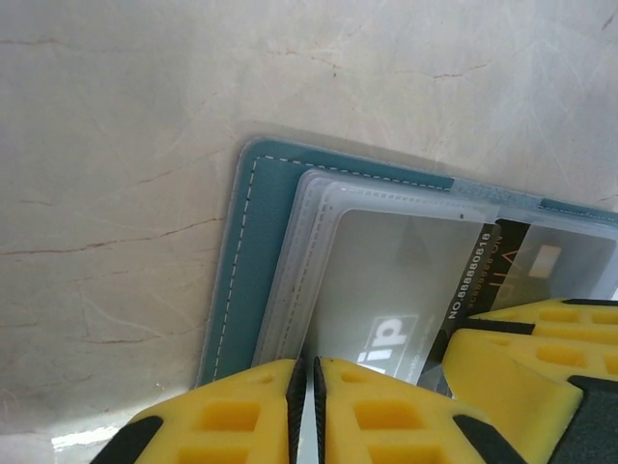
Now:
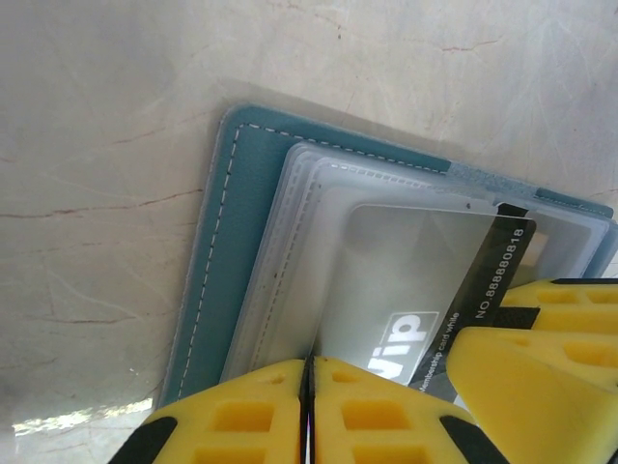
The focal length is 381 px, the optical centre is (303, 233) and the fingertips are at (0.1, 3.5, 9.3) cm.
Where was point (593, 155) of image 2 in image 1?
[594, 162]
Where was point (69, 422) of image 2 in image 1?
[104, 434]
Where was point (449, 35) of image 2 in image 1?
[439, 64]
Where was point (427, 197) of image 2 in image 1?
[426, 211]
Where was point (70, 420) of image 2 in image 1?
[104, 432]
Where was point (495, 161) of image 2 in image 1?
[494, 175]
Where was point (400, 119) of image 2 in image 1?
[397, 143]
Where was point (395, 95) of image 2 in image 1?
[391, 122]
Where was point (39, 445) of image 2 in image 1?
[77, 455]
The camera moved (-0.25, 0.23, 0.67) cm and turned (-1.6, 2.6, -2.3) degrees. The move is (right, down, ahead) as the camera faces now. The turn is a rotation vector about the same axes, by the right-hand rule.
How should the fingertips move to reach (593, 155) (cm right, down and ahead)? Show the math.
Same point in image 1: (594, 162)
Lens distortion: small
Corrected for the turn = (594, 162) rotated by (1.6, -2.6, 2.3) degrees = (572, 165)
Shift in x = 572 − 593 = -21 px
Pixels from centre = 572 − 303 = 269 px
Depth = (focal length × move right − pixels from centre × move ahead) / shift = (381 × (-0.25) − 269 × 0.67) / (-21) = (-95.25 − 180.23) / (-21) = -275.48 / (-21) = 13.1 cm
Right of the camera = (x − centre x) × depth / focal length = (593 − 303) × 13.1 / 381 = 10.0 cm
Down from the camera = (y − centre y) × depth / focal length = (155 − 233) × 13.1 / 381 = -2.7 cm
Offset = (right, down, depth) − fingertips = (10.0, -2.7, 13.1) − (0.1, 3.5, 9.3) = (9.9, -6.2, 3.8) cm
Between the fingers? no
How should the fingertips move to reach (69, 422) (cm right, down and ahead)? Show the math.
Same point in image 1: (104, 434)
Lens distortion: small
Corrected for the turn = (104, 434) rotated by (1.6, -2.6, 2.3) degrees = (77, 417)
Shift in x = 77 − 69 = 8 px, too small to triangulate
Depth ≈ 8.0 cm
Right of the camera = (x − centre x) × depth / focal length = (69 − 303) × 8.0 / 381 = -4.9 cm
Down from the camera = (y − centre y) × depth / focal length = (422 − 233) × 8.0 / 381 = 4.0 cm
Offset = (right, down, depth) − fingertips = (-4.9, 4.0, 8.0) − (0.1, 3.5, 9.3) = (-5.0, 0.5, -1.3) cm
Between the fingers? no
